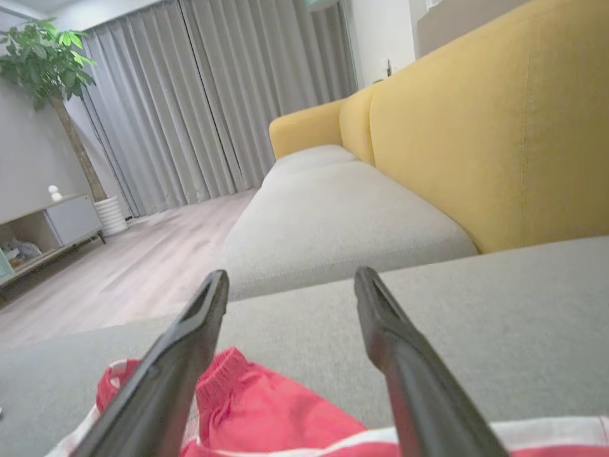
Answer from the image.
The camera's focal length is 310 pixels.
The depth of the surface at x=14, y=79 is two hundred fifty-three centimetres.
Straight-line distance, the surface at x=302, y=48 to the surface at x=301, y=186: two hundred seventy-five centimetres.
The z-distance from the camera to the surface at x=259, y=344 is thirty-two centimetres.
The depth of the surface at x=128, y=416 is six centimetres.
